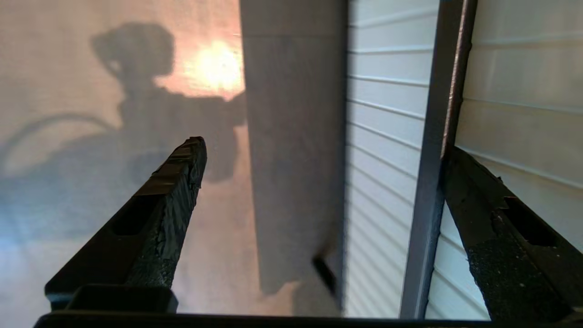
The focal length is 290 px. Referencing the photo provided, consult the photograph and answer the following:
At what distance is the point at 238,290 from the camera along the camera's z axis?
44.6cm

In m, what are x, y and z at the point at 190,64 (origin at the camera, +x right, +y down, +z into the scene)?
(-0.115, -0.113, 0.329)

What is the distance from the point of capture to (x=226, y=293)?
0.44 metres

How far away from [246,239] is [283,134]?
160 mm

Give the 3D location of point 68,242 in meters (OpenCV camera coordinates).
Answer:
(-0.270, 0.094, 0.350)

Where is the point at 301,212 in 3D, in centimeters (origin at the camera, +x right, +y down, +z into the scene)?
(1.3, 7.1, 43.6)

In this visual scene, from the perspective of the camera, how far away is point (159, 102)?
334mm

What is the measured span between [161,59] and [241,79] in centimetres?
9.0

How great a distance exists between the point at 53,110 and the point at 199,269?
26.0cm

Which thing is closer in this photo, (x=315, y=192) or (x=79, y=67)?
(x=79, y=67)

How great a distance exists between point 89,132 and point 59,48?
0.281 feet

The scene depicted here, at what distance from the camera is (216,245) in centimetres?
41.0

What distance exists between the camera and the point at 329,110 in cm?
39.8

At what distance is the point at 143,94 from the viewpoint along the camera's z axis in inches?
12.85

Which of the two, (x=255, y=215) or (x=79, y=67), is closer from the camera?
(x=79, y=67)

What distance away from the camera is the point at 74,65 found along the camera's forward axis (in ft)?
0.98

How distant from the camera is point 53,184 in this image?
0.33 metres

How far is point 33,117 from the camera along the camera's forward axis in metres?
0.30

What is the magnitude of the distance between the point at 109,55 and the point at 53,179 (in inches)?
5.97

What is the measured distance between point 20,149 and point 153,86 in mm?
151
